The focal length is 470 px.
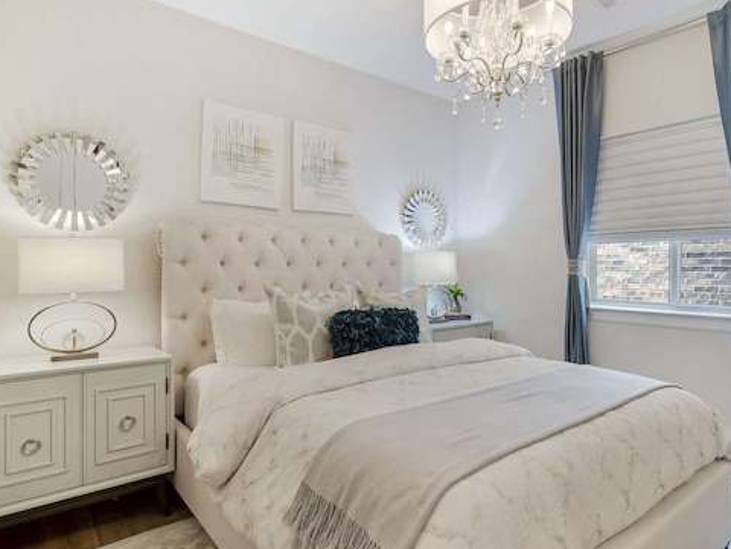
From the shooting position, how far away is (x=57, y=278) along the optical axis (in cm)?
217

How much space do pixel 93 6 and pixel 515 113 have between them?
115 inches

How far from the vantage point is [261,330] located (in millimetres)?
2521

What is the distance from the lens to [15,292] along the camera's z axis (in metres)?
2.40

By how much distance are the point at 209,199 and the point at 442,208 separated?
2053 mm

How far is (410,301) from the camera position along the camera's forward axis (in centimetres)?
281

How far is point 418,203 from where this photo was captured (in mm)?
3988

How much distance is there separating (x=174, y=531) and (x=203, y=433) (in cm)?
76

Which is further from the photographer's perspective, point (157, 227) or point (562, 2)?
point (157, 227)

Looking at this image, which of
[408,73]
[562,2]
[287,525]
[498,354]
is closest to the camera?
[287,525]

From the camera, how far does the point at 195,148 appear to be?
2934mm

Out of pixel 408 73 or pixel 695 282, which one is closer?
pixel 695 282

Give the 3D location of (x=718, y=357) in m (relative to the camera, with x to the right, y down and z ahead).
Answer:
(2.15, 0.51, 2.68)

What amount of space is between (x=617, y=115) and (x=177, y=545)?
3.62 m

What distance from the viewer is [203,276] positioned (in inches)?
108

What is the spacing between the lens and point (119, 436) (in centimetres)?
223

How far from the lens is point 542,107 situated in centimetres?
362

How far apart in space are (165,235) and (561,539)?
2353 mm

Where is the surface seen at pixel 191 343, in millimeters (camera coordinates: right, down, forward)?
(-973, 393, 2686)

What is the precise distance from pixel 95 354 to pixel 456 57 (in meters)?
2.15

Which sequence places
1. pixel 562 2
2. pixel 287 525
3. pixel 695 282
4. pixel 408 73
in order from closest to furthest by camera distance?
pixel 287 525
pixel 562 2
pixel 695 282
pixel 408 73

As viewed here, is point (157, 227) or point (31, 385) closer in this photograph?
point (31, 385)

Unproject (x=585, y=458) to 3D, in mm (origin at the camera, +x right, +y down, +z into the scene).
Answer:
(644, 536, 1306)
